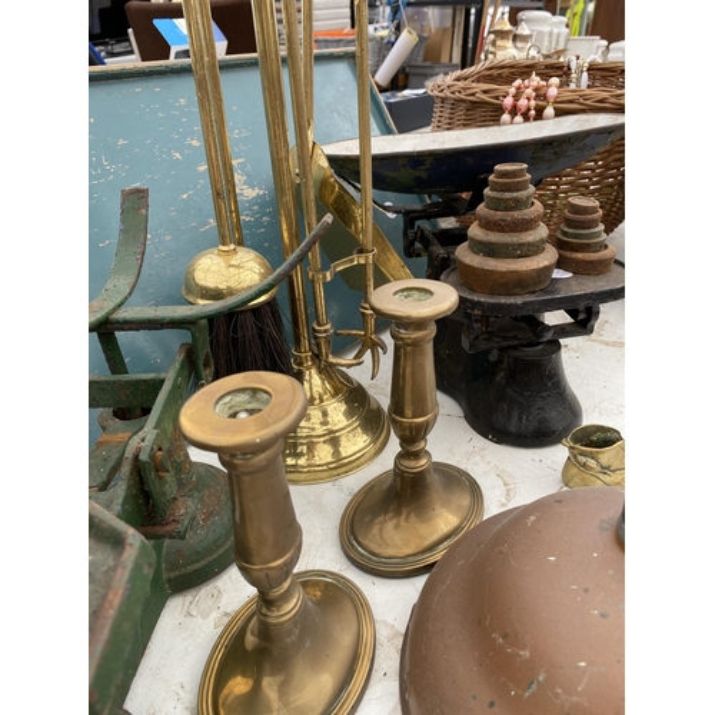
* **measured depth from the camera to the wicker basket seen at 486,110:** 97.3cm
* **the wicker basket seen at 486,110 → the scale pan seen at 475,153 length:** 25.2cm
